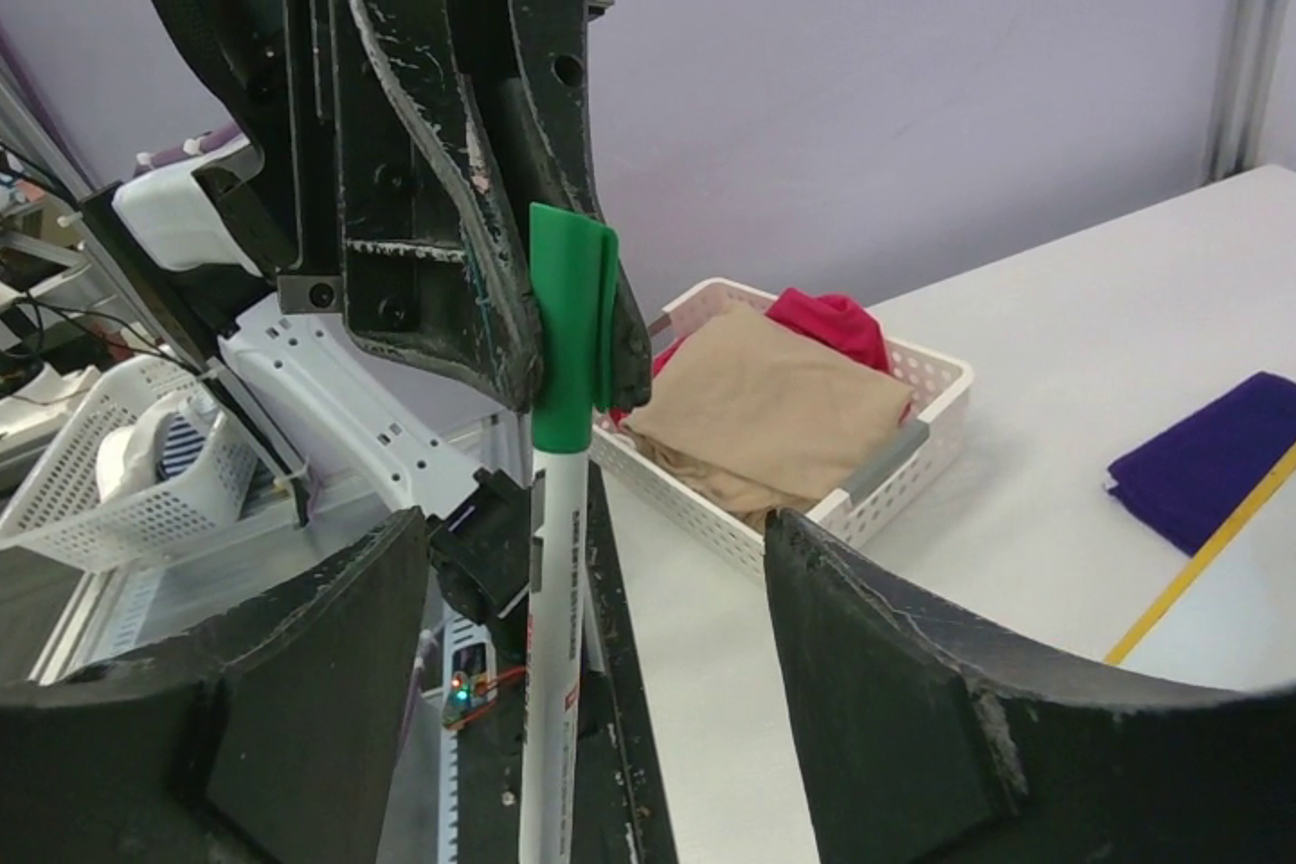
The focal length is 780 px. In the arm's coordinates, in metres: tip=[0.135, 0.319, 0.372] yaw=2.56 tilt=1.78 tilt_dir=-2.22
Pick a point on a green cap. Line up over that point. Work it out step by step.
Green cap: at (571, 238)
Spot straight below the gripper: (594, 521)
Offset right in the image ≈ 0.013 m, ignoring height (the point only appears left of the landing spot because of the viewpoint)
Offset up in the image ≈ 0.010 m
Image right, in the arm's axes = (cos(yaw), sin(yaw)) = (cos(2.56), sin(2.56)) = (-0.836, 0.549)
Image up, in the arm's axes = (-sin(yaw), cos(yaw)) = (-0.549, -0.836)
Move = offset right × image right + offset up × image up = 0.013 × (-0.836, 0.549) + 0.010 × (-0.549, -0.836) = (-0.016, -0.001) m
Target = tip + move = (0.135, 0.319) + (-0.016, -0.001) = (0.119, 0.318) m
Length of the move = √((-0.016)² + (-0.001)²) = 0.016 m
Already lined up (within 0.02 m)? 0.016 < 0.02, so yes
